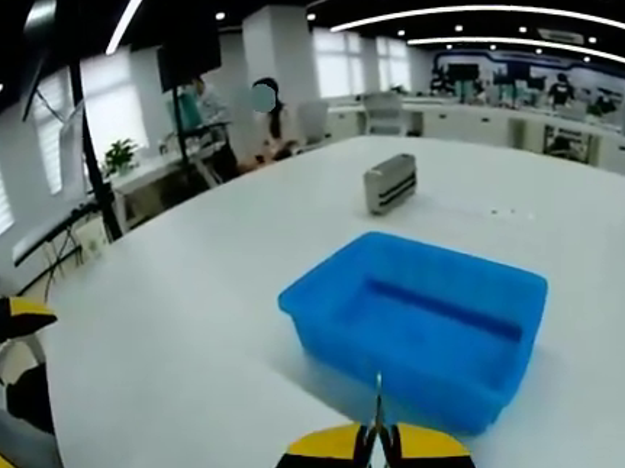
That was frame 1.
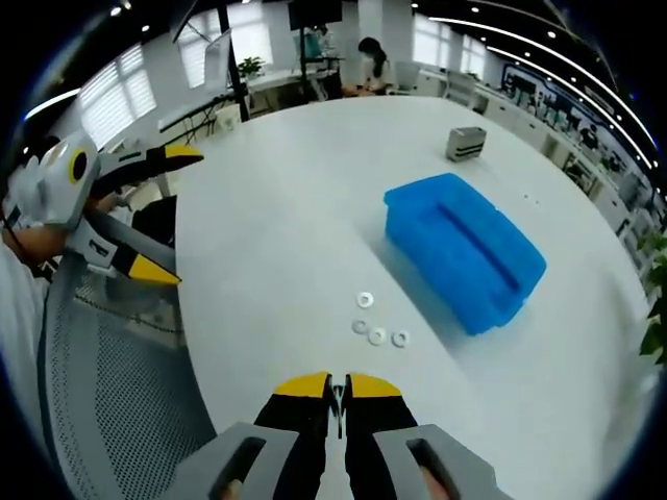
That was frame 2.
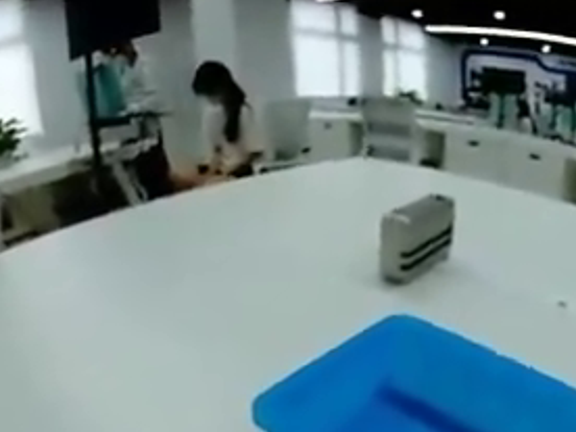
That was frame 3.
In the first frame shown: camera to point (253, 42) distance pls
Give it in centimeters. 372.3
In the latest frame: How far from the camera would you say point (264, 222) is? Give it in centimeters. 62.2
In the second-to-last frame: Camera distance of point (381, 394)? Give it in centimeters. 8.0
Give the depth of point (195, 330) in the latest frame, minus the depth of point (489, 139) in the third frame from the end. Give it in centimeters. -181.6
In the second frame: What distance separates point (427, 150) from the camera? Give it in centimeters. 37.7
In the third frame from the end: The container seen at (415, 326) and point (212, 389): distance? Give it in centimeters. 17.4
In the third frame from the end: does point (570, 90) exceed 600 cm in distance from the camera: No.
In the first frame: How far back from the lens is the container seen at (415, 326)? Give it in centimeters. 23.0
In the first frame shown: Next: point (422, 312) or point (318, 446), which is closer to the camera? point (318, 446)
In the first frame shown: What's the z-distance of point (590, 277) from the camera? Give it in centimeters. 22.9
